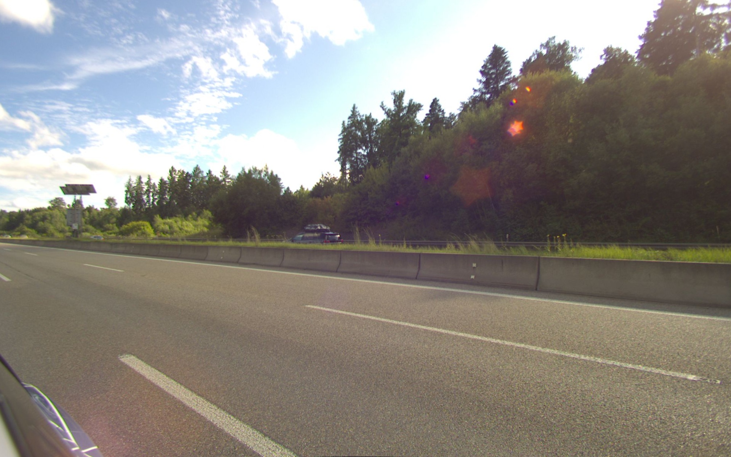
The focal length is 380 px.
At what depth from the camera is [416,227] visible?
39.6 metres

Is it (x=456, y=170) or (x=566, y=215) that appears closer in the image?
(x=566, y=215)

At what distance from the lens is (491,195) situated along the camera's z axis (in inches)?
1316

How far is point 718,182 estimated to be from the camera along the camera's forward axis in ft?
75.2

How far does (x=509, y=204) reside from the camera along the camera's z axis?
30.7 meters

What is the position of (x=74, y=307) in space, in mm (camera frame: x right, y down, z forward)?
(-5948, 1621, 7921)

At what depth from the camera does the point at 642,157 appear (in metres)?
25.5

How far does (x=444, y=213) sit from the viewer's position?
117 ft

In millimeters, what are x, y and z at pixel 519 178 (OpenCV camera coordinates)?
(12809, -3768, 30389)

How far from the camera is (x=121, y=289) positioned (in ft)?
35.6

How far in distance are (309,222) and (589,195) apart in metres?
35.7

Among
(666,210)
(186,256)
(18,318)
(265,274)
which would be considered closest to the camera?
(18,318)

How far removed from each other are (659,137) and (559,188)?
21.6ft

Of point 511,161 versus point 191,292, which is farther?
point 511,161

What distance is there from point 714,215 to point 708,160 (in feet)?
11.5

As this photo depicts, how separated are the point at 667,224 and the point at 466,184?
14304 mm

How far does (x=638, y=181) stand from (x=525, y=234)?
794 cm

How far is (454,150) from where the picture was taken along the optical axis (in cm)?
3805

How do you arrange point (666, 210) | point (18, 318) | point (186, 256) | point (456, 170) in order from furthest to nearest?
point (456, 170), point (666, 210), point (186, 256), point (18, 318)

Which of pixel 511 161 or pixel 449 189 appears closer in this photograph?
pixel 511 161

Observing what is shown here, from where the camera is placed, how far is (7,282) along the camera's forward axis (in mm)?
12623

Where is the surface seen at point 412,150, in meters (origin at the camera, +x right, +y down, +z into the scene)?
(6.53, -9.20, 46.83)

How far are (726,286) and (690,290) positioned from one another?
52cm
